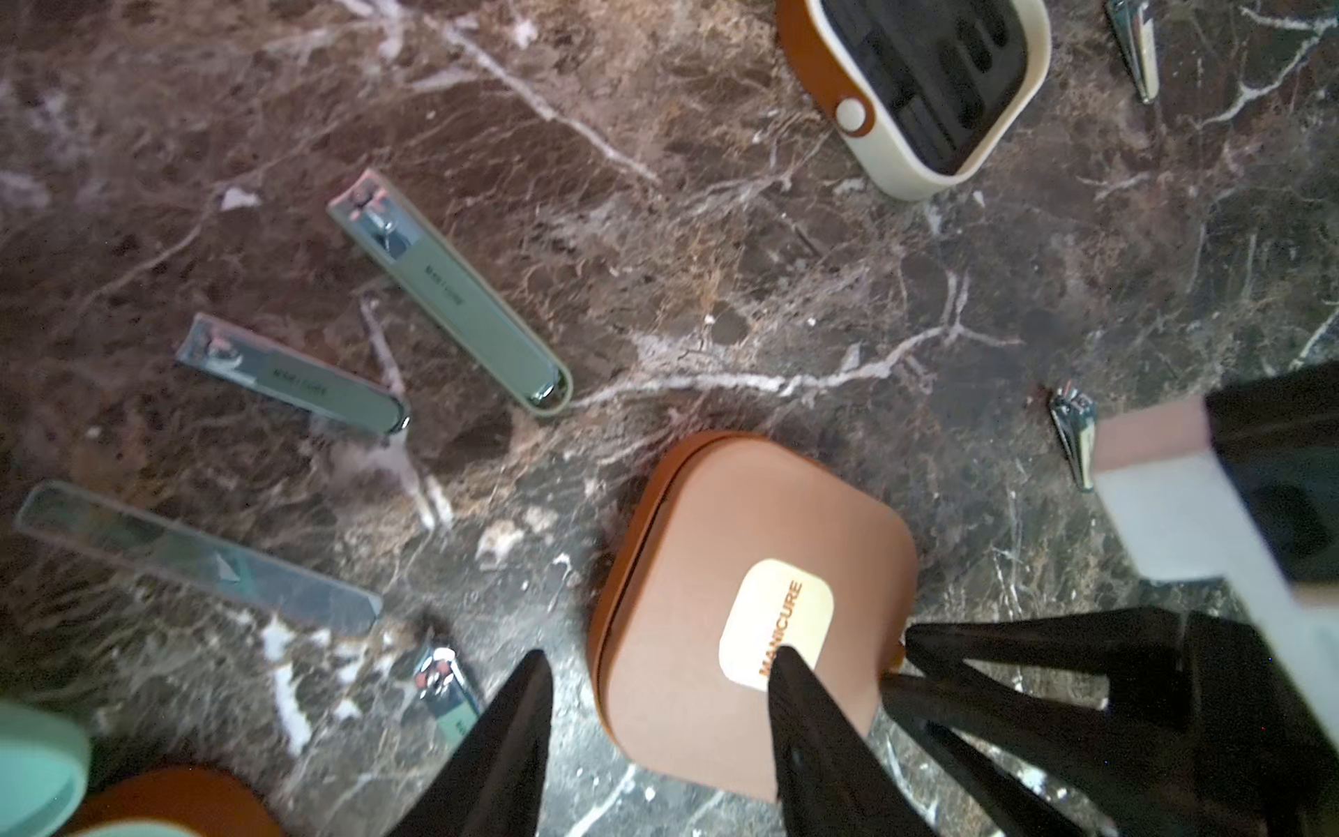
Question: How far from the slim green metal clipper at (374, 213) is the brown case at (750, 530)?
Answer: 146 mm

